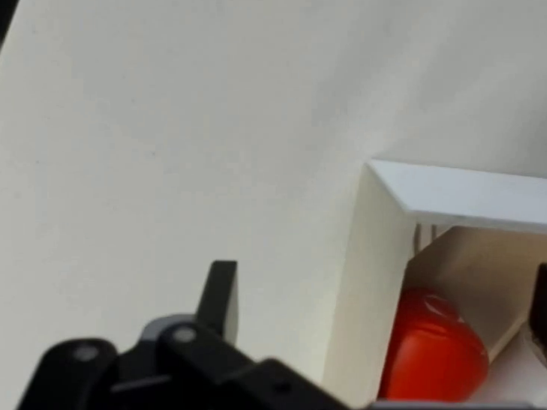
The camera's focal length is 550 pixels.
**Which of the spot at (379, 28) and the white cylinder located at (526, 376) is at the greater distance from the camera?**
The white cylinder located at (526, 376), it's more distant.

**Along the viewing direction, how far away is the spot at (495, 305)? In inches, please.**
Maybe 10.5 inches.

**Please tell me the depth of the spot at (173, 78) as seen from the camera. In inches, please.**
8.7 inches, roughly.

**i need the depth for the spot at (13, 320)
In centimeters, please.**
It's roughly 25.5 centimeters from the lens.

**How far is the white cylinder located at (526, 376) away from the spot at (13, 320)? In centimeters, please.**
Estimated: 24.8 centimeters.

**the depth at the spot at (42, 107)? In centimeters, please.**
Somewhere near 22.2 centimeters.

